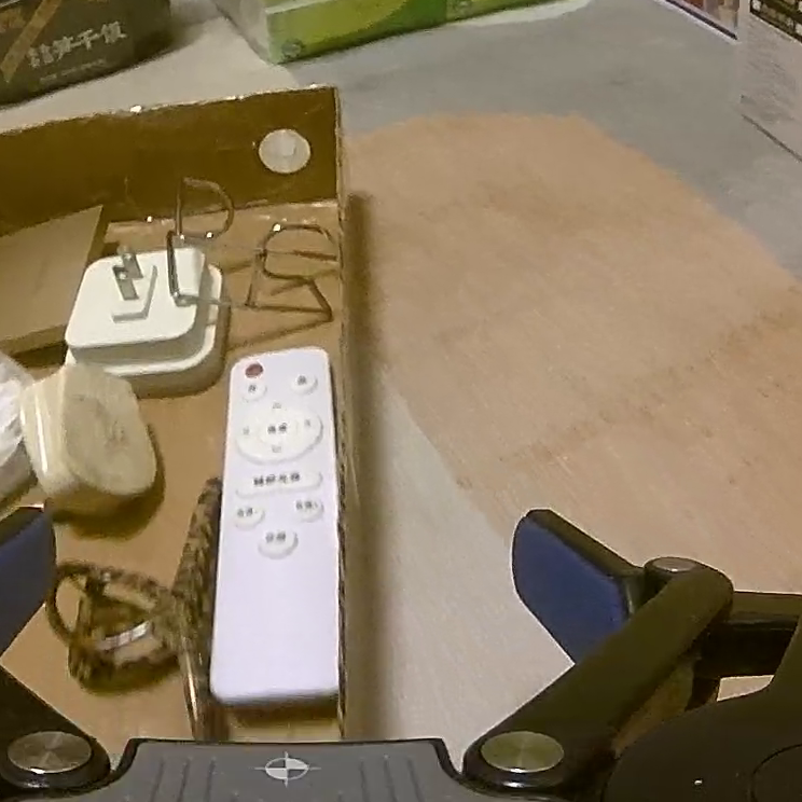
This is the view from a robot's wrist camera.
Which half of the picture (left or right) would you mask so that the white remote stays visible?
Answer:
right
Facing the lens head-on, would the shallow cardboard box at (122, 162) be off to your left or right?
Answer:
right
Using clock directions with 12 straight ahead, is the white remote nearer 3 o'clock or 9 o'clock for someone in front of the camera facing it?
Answer:
3 o'clock
